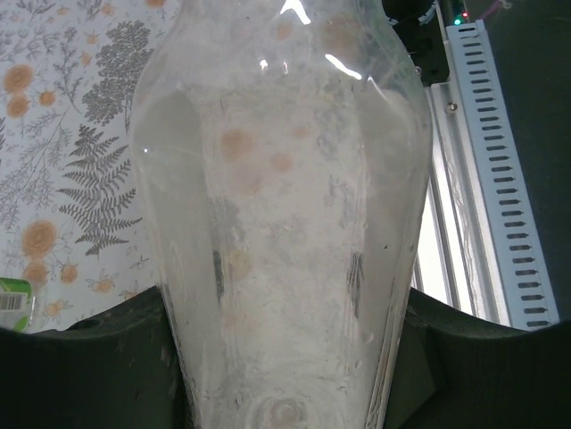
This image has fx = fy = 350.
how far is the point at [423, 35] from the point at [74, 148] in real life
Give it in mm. About 411 mm
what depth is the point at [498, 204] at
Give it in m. About 0.330 m
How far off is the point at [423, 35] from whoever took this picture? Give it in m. About 0.375 m
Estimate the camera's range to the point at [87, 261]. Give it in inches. About 14.3 in
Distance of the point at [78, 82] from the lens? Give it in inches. About 16.6 in
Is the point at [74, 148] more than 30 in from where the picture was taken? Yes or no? No
